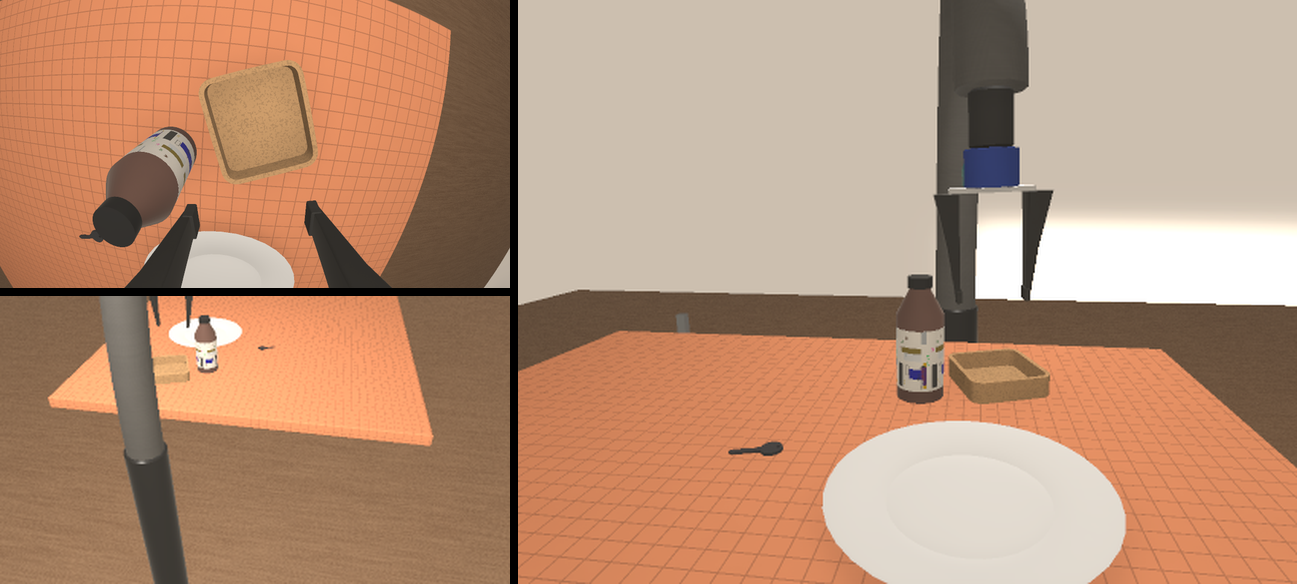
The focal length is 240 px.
What distance separates the tray near (260, 121) from the camera?
a: 13.4 centimeters b: 25.5 centimeters c: 48.6 centimeters d: 7.0 centimeters

b: 25.5 centimeters

The bottle near (145, 185) and the key near (92, 236): which one is nearer to the camera?
a: the key b: the bottle

b: the bottle

How far back is point (436, 218) relative to point (256, 35), as seen by the camera?
a: 189.8 centimeters b: 123.0 centimeters

b: 123.0 centimeters

